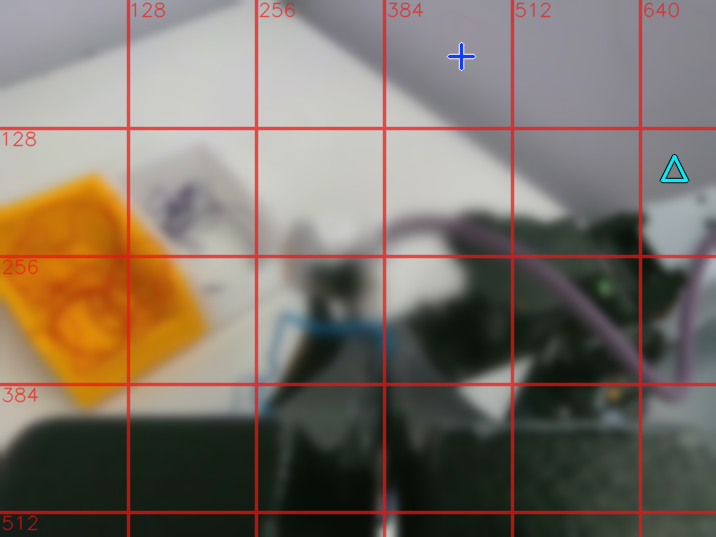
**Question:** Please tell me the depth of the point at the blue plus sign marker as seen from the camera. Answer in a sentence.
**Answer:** From the viewpoint of this photo, the point at the blue plus sign marker is 75.9 centimeters away.

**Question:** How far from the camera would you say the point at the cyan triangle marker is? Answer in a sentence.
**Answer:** The point at the cyan triangle marker lies at roughly 66.1 centimeters from the camera.

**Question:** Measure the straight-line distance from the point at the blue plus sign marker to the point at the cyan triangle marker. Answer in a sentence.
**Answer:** distance from the point at the blue plus sign marker to the point at the cyan triangle marker is roughly 36.3 centimeters

